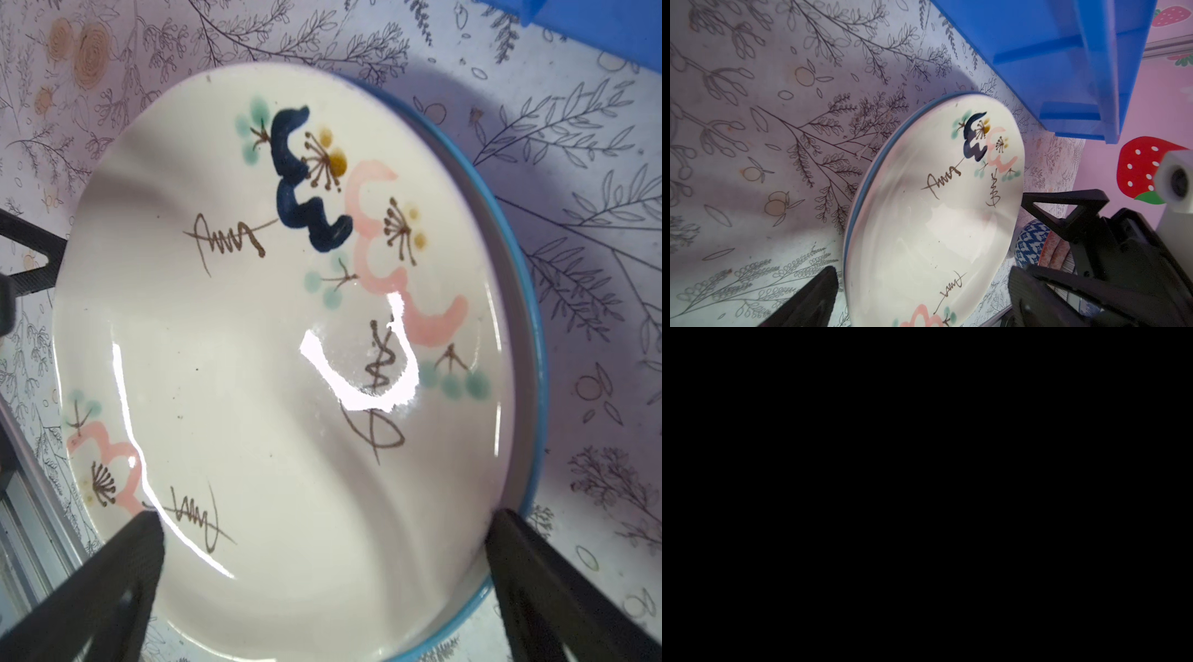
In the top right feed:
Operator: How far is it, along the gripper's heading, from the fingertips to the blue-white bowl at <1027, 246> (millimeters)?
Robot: approximately 147 mm
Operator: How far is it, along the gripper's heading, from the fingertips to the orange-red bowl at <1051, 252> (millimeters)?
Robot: approximately 122 mm
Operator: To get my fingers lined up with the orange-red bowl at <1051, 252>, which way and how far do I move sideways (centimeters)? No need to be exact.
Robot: right: 19 cm
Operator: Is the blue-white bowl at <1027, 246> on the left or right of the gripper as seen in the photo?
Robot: right
